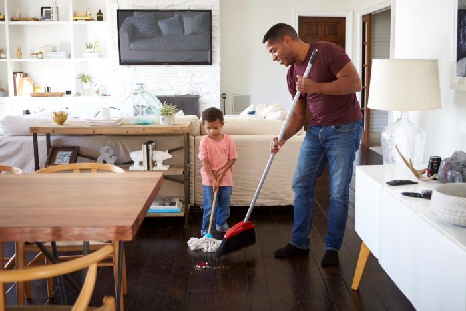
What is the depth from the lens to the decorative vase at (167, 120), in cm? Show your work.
Edges: (159, 120), (175, 119)
Real span parallel to the image plane ≈ 11.7 cm
Apparent span = √((175 − 159)² + (120 − 119)²) = 16 px
Focal length ≈ 550 px
Depth = focal length × real span ÷ apparent span = 550 × 11.7 ÷ 16 = 402.2 cm
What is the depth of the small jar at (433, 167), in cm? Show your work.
Edges: (434, 156), (430, 177)
Real span parallel to the image plane ≈ 10.0 cm
Apparent span = √((434 − 430)² + (177 − 156)²) = 21 px
Depth = focal length × real span ÷ apparent span = 550 × 10.0 ÷ 21 = 261.9 cm
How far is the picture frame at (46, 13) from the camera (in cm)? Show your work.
Edges: (46, 6), (46, 21)
Real span parallel to the image plane ≈ 22.4 cm
Apparent span = 21 − 6 = 15 px
Depth = focal length × real span ÷ apparent span = 550 × 22.4 ÷ 15 = 821.3 cm
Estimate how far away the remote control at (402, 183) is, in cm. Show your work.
Edges: (386, 183), (416, 181)
Real span parallel to the image plane ≈ 13.7 cm
Apparent span = √((416 − 386)² + (183 − 181)²) = 30 px
Depth = focal length × real span ÷ apparent span = 550 × 13.7 ÷ 30 = 251.2 cm
